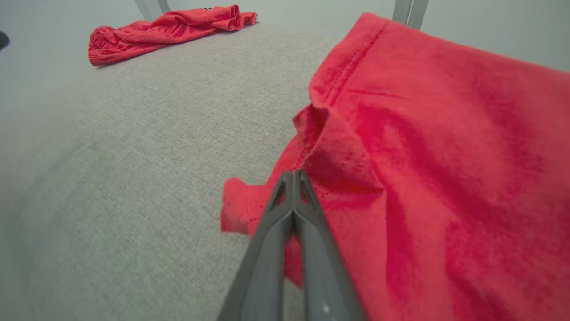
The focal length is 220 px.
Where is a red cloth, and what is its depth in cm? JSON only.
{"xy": [119, 43], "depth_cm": 36.6}
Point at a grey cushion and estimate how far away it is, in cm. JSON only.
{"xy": [125, 148], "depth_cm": 20.2}
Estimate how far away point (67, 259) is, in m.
0.149
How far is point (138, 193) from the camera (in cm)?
16.8
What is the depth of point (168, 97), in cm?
24.5
